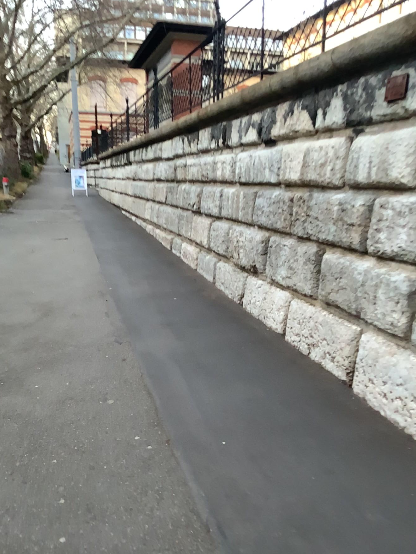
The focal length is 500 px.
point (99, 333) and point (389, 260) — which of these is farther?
point (99, 333)

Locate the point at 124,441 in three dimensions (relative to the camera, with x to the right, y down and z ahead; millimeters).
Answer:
(-458, 912, 2748)

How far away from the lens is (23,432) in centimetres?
285

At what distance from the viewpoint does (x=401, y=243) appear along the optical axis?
10.2ft

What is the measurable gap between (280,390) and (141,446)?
112cm

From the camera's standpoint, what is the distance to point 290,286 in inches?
177

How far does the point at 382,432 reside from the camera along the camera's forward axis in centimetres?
287

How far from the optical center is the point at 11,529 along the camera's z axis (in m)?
2.09

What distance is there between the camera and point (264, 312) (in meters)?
4.93

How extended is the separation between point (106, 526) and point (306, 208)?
299cm

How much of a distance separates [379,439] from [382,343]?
2.20ft

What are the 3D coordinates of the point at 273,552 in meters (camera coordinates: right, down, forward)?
(0.26, 1.08, 1.95)

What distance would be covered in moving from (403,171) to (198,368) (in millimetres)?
1966

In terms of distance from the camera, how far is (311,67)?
13.2 feet

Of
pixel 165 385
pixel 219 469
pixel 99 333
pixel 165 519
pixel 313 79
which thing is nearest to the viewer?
pixel 165 519

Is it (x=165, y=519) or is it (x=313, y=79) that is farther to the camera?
(x=313, y=79)

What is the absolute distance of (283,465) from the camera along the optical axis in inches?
99.6

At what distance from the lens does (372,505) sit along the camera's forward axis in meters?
2.24

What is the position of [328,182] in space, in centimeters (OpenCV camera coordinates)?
(95, -74, 395)

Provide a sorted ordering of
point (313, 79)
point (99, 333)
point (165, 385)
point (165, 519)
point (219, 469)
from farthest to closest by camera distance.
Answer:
point (99, 333) > point (313, 79) > point (165, 385) > point (219, 469) > point (165, 519)

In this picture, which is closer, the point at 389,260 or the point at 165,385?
the point at 389,260

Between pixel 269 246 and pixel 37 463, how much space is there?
304cm

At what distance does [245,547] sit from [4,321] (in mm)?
3607
